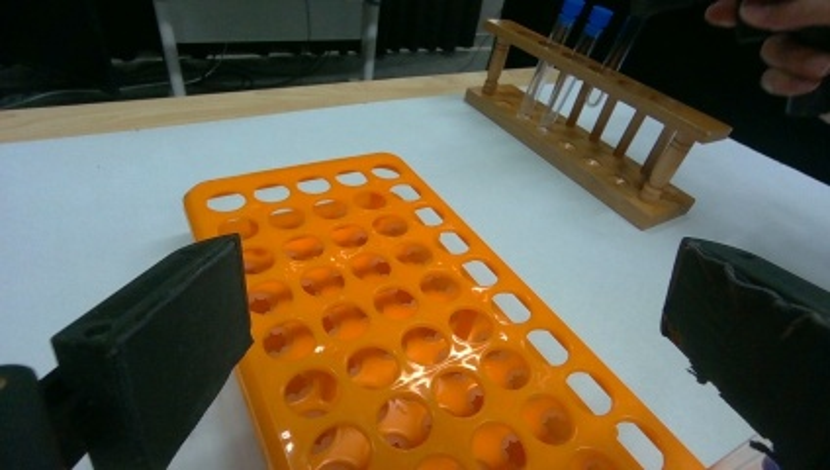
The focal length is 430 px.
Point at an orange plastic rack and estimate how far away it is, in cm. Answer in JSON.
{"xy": [415, 367], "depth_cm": 15.4}
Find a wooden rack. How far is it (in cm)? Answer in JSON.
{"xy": [629, 185], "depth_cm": 35.7}
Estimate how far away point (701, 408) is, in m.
0.217
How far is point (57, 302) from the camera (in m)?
0.204
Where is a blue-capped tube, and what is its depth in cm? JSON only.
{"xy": [562, 28], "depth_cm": 36.9}
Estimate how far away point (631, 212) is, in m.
0.336
